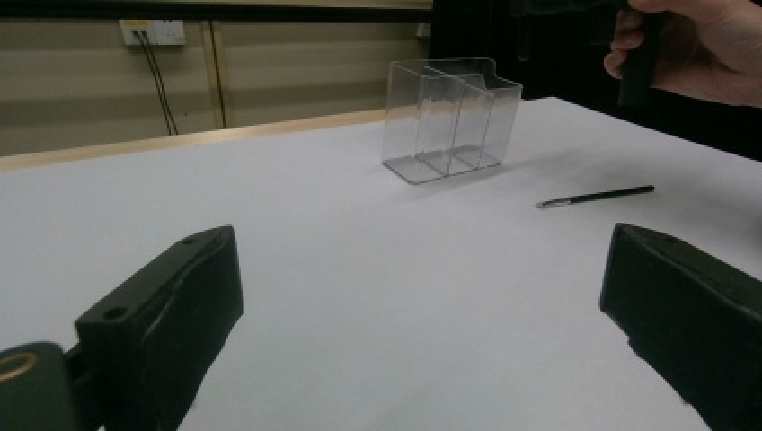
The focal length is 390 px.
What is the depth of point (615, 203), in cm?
36.9
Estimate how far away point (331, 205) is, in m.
0.33
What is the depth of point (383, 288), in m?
0.25
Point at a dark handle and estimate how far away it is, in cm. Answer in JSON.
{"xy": [642, 58], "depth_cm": 33.4}
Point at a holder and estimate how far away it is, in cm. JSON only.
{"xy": [451, 103], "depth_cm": 34.2}
